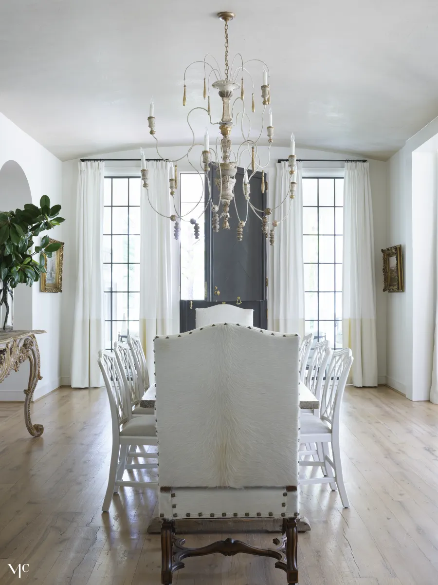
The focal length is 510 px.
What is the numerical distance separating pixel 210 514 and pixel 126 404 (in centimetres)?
121

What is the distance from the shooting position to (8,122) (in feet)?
17.4

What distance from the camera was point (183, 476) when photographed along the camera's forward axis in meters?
2.12

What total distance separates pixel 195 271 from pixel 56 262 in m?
1.83

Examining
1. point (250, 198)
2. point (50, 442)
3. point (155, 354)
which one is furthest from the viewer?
point (250, 198)

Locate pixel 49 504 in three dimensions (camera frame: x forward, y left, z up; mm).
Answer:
(3084, 1017, -1277)

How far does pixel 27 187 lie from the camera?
5.84m

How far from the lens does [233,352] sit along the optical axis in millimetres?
2020

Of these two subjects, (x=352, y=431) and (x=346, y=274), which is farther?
(x=346, y=274)

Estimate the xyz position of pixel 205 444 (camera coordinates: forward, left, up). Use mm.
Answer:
(2107, 57, -624)

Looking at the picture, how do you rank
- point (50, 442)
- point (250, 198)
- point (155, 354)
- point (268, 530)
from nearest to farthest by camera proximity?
point (155, 354)
point (268, 530)
point (50, 442)
point (250, 198)

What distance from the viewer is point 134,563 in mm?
2404

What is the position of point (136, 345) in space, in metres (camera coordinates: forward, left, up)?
(3.86, 0.63, -0.40)

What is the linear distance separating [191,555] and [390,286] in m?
5.13

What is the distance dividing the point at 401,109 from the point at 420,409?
3145mm

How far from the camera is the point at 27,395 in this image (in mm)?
4520

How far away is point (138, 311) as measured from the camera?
23.4 ft

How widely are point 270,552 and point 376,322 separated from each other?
204 inches

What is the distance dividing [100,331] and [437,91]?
4.76 m

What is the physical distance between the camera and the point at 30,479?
351 centimetres

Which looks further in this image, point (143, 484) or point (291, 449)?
point (143, 484)

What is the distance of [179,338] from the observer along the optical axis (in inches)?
80.0

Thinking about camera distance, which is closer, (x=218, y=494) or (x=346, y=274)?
(x=218, y=494)
